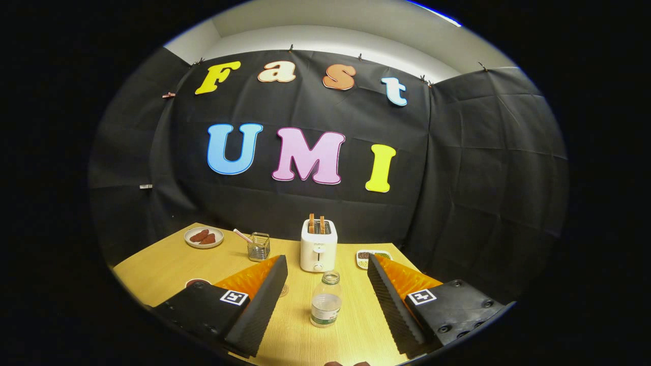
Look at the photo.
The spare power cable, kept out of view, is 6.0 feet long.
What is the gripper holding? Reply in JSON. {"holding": null}
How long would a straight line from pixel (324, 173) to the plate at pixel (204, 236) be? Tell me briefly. 686 millimetres or so.
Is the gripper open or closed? The gripper is open.
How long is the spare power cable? The spare power cable is 6.0 feet long.
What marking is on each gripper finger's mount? Each has a small black-and-white square marker on it.
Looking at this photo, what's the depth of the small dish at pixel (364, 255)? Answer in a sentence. I'd estimate 641 millimetres.
